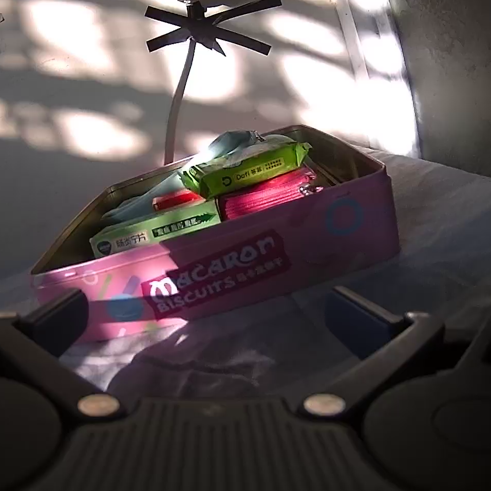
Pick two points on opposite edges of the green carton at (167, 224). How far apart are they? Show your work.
Physical size: about 12.2 cm
Opposite edges: (91, 246), (217, 210)
Size in pixels = sqrt((217 - 91)^2 + (246 - 210)^2) = 131 px
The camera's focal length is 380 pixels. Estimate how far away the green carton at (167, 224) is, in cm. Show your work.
Distance = focal length * physical size / size in pixels = 380 * 12.2 / 131 = 35.4 cm
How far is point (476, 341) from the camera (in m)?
0.068
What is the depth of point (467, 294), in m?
0.204
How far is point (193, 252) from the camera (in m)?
0.266
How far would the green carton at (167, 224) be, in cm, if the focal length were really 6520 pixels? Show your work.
Distance = focal length * physical size / size in pixels = 6520 * 12.2 / 131 = 607.2 cm
